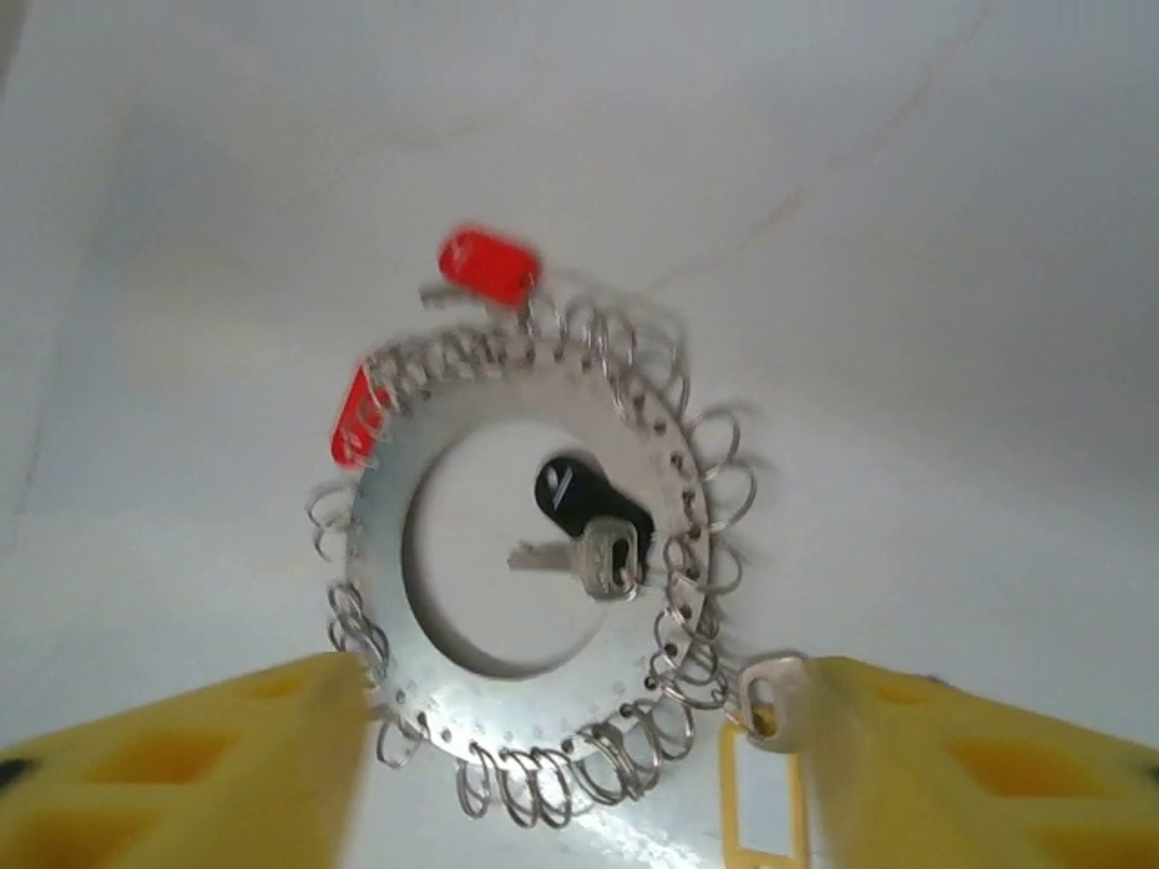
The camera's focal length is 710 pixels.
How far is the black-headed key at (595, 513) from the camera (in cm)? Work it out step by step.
Real size ≈ 2.1 cm
Edges: (573, 539), (617, 490)
Size in pixels = √((617 − 573)² + (539 − 490)²) = 66 px
Distance = focal length × real size / size in pixels = 710 × 2.1 / 66 = 22.6 cm
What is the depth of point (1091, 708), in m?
0.16
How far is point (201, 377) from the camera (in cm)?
34.5
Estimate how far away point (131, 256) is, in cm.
39.4
